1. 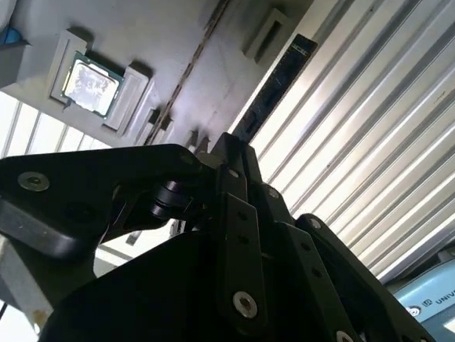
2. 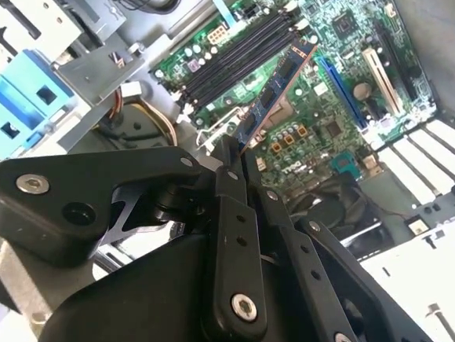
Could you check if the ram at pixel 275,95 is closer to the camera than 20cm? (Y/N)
Y.
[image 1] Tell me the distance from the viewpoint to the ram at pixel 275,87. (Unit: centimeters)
14.3cm.
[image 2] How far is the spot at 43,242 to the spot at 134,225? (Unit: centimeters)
3.9cm.
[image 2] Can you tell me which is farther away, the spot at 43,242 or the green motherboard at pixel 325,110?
The green motherboard at pixel 325,110.
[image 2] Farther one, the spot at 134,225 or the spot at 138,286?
The spot at 134,225.
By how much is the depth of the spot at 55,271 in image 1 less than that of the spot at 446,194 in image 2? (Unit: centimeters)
22.8cm.
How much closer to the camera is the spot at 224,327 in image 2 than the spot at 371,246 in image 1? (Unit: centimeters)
27.0cm.
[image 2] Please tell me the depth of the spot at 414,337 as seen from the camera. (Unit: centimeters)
8.0cm.
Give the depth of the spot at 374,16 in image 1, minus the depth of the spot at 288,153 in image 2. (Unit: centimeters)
-18.4cm.
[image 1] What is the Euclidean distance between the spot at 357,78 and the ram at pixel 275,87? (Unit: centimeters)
13.0cm.
